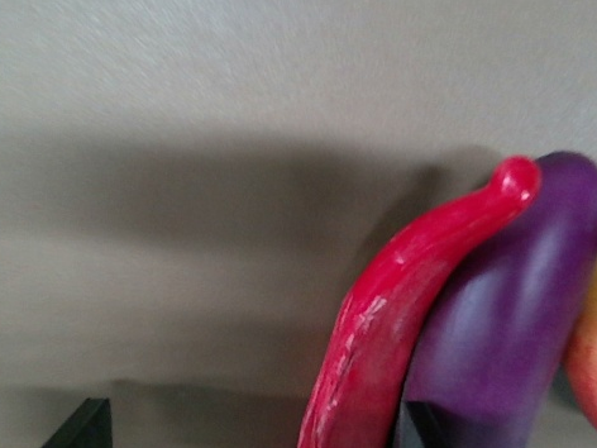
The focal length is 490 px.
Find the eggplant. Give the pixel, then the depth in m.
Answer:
(512, 309), 0.130 m

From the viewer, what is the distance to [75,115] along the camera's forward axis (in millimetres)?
136

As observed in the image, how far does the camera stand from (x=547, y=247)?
0.415 feet

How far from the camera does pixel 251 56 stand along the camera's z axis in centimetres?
14.1

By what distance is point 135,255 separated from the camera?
5.84 inches

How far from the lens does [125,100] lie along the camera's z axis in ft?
0.452

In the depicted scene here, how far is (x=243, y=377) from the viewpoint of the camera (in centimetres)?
16.4

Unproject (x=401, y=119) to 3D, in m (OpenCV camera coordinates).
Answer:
(0.032, -0.032, 0.153)

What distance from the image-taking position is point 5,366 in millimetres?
149

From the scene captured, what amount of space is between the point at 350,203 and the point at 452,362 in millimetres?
56

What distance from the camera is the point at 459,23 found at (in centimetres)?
14.9

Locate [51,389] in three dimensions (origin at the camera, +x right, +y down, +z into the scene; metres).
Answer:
(-0.079, 0.053, 0.154)

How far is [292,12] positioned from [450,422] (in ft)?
0.411

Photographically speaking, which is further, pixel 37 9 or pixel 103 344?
pixel 103 344

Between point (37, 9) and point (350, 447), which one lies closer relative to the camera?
point (37, 9)

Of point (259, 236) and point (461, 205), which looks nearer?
point (461, 205)

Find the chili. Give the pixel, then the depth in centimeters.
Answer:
(386, 347), 14.1 centimeters

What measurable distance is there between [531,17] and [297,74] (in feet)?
0.247

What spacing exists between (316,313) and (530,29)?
11.2 centimetres
